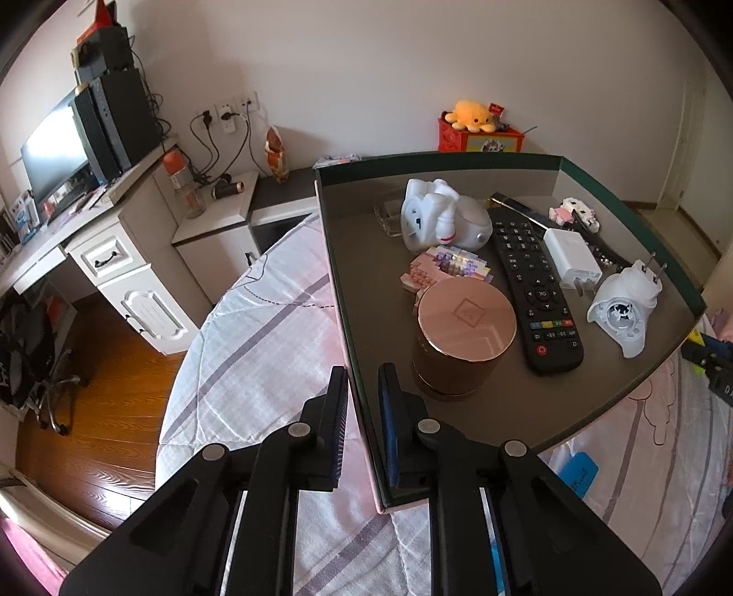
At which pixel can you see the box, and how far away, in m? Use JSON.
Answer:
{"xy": [458, 158], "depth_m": 0.222}

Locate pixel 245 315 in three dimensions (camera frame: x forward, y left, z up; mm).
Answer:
(191, 81, -10)

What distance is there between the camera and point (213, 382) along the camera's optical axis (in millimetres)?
158

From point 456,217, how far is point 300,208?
2.528 feet

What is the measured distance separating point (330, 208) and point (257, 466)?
21.0cm

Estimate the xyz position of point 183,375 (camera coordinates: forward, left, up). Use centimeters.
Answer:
(16.4, 12.2, -5.1)

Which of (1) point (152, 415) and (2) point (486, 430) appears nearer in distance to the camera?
(2) point (486, 430)

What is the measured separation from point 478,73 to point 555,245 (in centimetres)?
118.3

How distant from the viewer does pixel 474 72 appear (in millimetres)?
824

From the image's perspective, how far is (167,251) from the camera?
769 millimetres

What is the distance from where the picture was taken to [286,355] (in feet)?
0.551

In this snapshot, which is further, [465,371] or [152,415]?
[152,415]

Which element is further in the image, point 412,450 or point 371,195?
point 371,195

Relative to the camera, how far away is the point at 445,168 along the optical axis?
227 millimetres

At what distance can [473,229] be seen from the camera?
0.178 m

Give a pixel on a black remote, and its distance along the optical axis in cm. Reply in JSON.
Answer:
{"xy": [531, 284], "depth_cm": 16.5}

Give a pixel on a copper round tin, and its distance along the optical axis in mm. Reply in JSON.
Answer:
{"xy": [465, 321], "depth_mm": 111}

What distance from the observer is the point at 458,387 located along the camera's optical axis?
0.121 meters

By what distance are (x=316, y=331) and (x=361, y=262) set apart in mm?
60

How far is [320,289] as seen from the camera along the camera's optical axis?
0.656 ft

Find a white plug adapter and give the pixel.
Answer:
(623, 312)

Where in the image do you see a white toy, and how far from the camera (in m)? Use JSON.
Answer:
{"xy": [435, 215], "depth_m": 0.166}

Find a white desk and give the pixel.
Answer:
(114,256)
